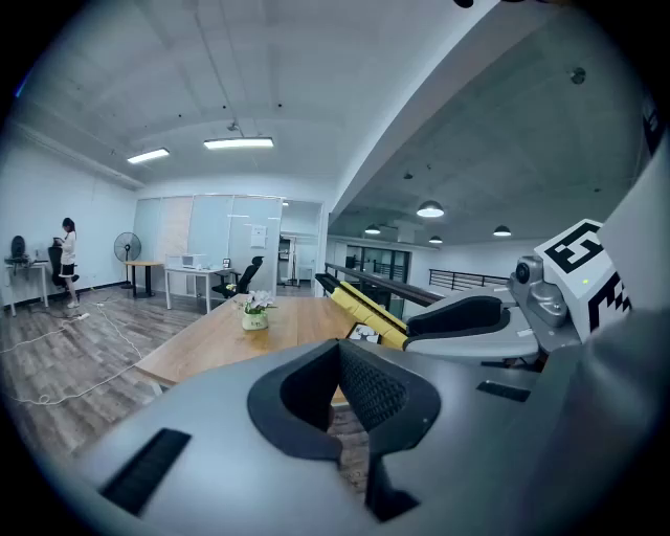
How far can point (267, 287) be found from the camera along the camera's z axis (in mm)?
3435

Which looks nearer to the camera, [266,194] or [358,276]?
[358,276]

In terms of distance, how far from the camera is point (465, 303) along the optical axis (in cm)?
13.0

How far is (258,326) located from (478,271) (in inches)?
255.52

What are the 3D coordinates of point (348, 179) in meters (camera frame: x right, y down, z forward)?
(0.212, -1.375, 2.338)

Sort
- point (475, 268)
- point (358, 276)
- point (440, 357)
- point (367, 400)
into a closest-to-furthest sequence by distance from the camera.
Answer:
1. point (367, 400)
2. point (440, 357)
3. point (358, 276)
4. point (475, 268)

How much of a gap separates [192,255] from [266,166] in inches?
101.56

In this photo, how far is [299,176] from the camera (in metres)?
3.420

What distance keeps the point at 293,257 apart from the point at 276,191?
2.389 metres

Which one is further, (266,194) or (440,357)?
(266,194)

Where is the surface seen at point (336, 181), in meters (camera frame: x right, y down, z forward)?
(0.044, -2.029, 3.556)

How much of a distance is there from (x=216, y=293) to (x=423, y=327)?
13.481ft

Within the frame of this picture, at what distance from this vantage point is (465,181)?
2.912 meters

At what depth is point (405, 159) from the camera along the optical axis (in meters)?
2.776

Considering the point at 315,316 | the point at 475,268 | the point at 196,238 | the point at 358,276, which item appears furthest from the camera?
the point at 475,268

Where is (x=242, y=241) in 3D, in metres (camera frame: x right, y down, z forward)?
(-2.110, -0.554, 3.295)

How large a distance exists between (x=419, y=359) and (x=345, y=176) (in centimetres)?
290.5

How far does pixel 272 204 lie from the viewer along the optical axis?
3.437 metres

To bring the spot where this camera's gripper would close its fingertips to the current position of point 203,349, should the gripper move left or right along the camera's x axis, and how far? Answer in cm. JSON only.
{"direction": "left", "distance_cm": 50.2}

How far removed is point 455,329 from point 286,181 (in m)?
4.048

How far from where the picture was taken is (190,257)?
2.398 meters

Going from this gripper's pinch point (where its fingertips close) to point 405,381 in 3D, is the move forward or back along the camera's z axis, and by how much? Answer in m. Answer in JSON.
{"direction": "back", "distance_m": 0.058}

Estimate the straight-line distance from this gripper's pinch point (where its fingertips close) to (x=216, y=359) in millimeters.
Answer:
582

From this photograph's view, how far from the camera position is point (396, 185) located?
12.282 feet

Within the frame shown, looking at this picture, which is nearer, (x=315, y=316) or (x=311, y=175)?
(x=315, y=316)

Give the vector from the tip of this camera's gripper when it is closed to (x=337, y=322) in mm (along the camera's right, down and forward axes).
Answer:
(8, 274, 756)

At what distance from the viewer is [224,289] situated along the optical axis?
8.130ft
